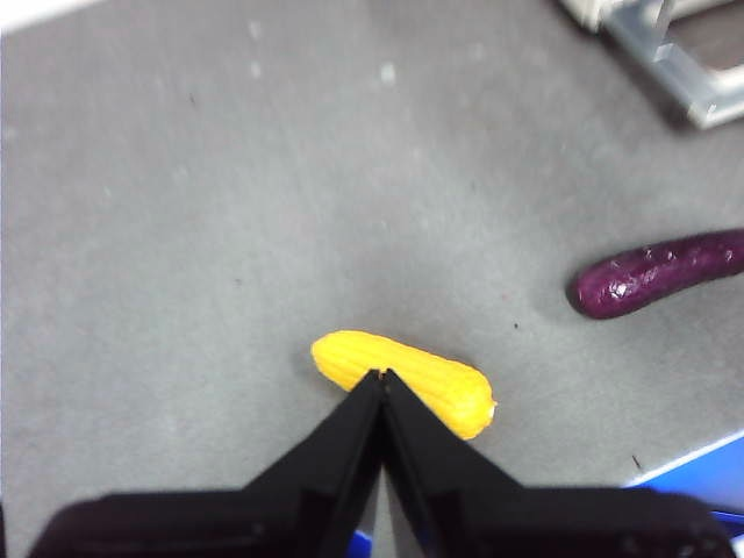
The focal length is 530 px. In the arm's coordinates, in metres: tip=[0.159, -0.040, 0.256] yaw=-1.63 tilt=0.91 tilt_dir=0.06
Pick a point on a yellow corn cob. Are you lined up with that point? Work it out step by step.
Yellow corn cob: pixel (453, 388)
Going straight down, the gripper lands at: (448, 527)
Offset right in the image ≈ 0.013 m
Offset up in the image ≈ 0.076 m
Image right, in the arm's axes = (cos(yaw), sin(yaw)) = (cos(-1.63), sin(-1.63)) = (-0.059, -0.998)
Image up, in the arm's axes = (-sin(yaw), cos(yaw)) = (0.998, -0.059)
Move = offset right × image right + offset up × image up = 0.013 × (-0.059, -0.998) + 0.076 × (0.998, -0.059) = (0.075, -0.017) m
Target = tip + move = (0.159, -0.040) + (0.075, -0.017) = (0.234, -0.057) m
Distance to move = √(0.075² + (-0.017)²) = 0.077 m
Lined up (within 0.02 m)? 0.077 ≥ 0.02, so no
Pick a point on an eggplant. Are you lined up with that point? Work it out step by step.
Eggplant: pixel (626, 281)
Going straight down, the gripper lands at: (448, 527)
Offset right in the image ≈ 0.133 m
Offset up in the image ≈ 0.144 m
Image right, in the arm's axes = (cos(yaw), sin(yaw)) = (cos(-1.63), sin(-1.63)) = (-0.059, -0.998)
Image up, in the arm's axes = (-sin(yaw), cos(yaw)) = (0.998, -0.059)
Move = offset right × image right + offset up × image up = 0.133 × (-0.059, -0.998) + 0.144 × (0.998, -0.059) = (0.136, -0.141) m
Target = tip + move = (0.159, -0.040) + (0.136, -0.141) = (0.295, -0.181) m
Distance to move = √(0.136² + (-0.141)²) = 0.196 m
Lined up (within 0.02 m)? 0.196 ≥ 0.02, so no
